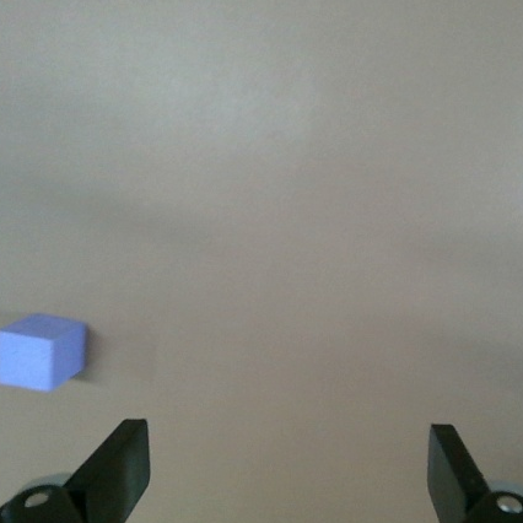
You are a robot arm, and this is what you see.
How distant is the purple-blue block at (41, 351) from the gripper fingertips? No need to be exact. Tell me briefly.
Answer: The gap is 42 cm.
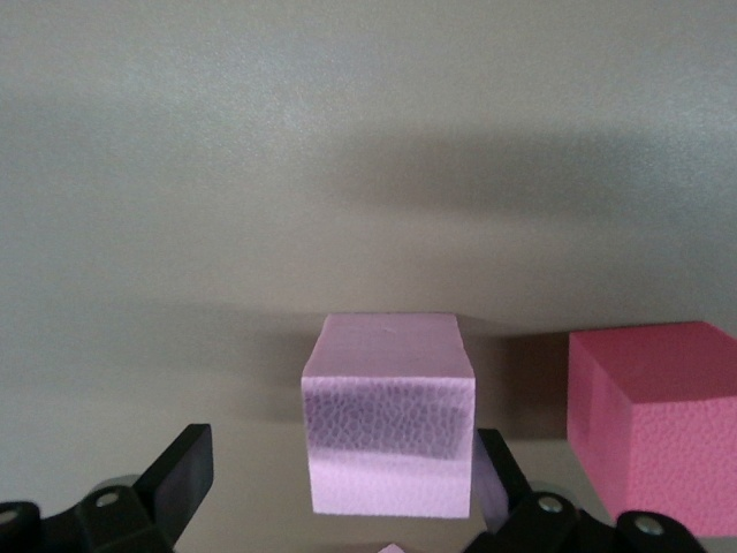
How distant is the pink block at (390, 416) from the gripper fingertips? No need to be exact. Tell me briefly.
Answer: The gap is 3 cm.
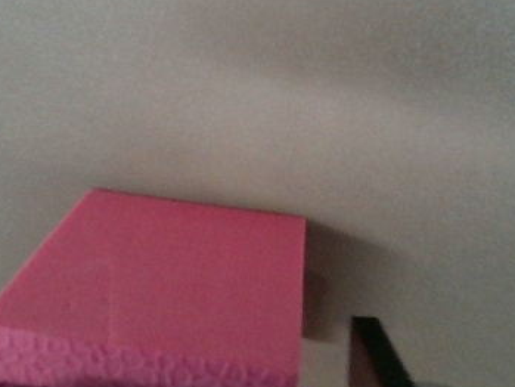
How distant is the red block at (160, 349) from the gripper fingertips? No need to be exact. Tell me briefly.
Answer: The gap is 6 cm.
